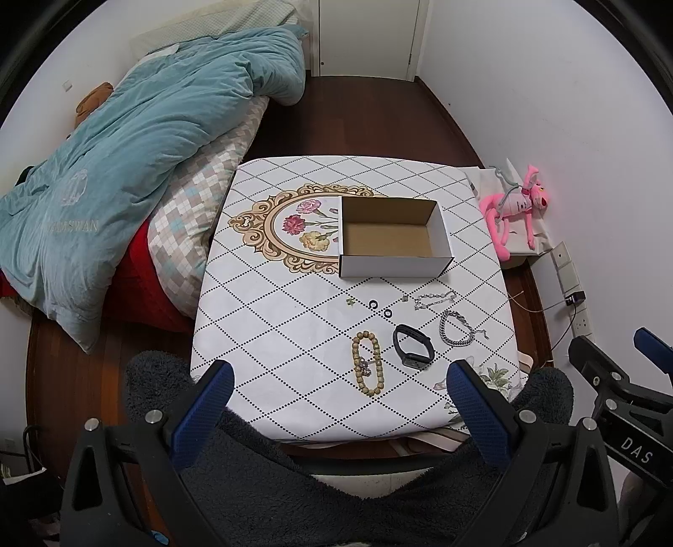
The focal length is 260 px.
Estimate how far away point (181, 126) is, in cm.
41.0
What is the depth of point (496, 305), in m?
0.416
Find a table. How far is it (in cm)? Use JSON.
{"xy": [261, 236], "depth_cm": 46.4}
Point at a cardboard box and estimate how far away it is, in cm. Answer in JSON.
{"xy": [393, 263], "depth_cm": 39.0}
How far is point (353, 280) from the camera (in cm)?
43.0
